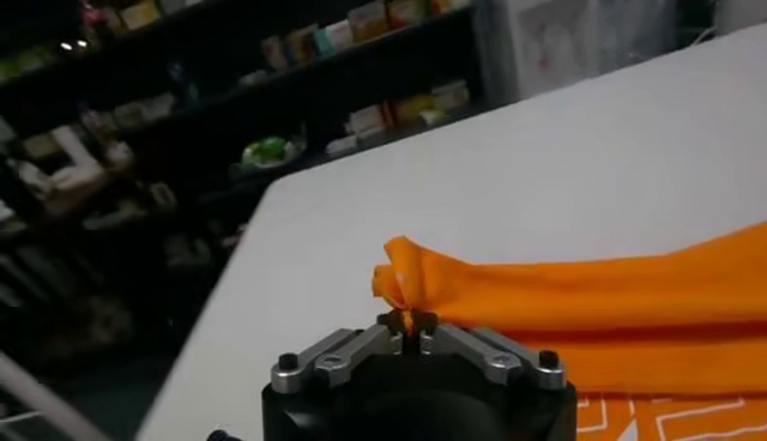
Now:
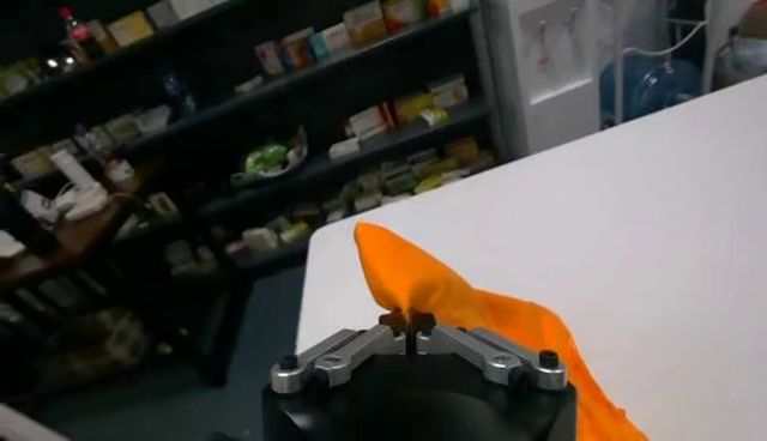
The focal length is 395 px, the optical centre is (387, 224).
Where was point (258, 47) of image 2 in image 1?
[264, 41]
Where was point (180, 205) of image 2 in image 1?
[178, 195]
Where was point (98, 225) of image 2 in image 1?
[86, 193]
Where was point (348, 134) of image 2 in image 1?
[347, 131]
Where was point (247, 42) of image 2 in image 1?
[254, 36]
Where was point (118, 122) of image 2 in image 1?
[125, 108]
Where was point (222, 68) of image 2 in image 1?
[228, 61]
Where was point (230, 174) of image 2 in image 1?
[228, 165]
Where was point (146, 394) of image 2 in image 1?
[124, 380]
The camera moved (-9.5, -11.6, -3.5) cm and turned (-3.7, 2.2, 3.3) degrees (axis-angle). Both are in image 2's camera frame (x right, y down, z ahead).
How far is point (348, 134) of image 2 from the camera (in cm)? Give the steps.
In image 1: (347, 131)
Lens distortion: small
Without the rotation = (347, 131) rotated by (3.7, -2.2, -3.3) degrees = (325, 106)
Disparity in y = 106 - 134 = -28 px
Pixels from centre = 106 - 224 = -118 px
Depth = (focal length * move down - pixels from centre * move ahead) / disparity = (395 * (-11.6) - (-118) * (-3.5)) / (-28) = (-4582 - 413) / (-28) = -4995 / (-28) = 178.4 cm
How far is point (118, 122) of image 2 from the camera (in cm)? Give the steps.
In image 1: (125, 108)
Lens distortion: small
Without the rotation = (125, 108) rotated by (3.7, -2.2, -3.3) degrees = (89, 93)
Disparity in x = 89 - 118 = -29 px
Pixels from centre = 89 - 387 = -298 px
Depth = (focal length * move right - pixels from centre * move ahead) / disparity = (395 * (-9.5) - (-298) * (-3.5)) / (-29) = (-3752.5 - 1043) / (-29) = -4795.5 / (-29) = 165.4 cm
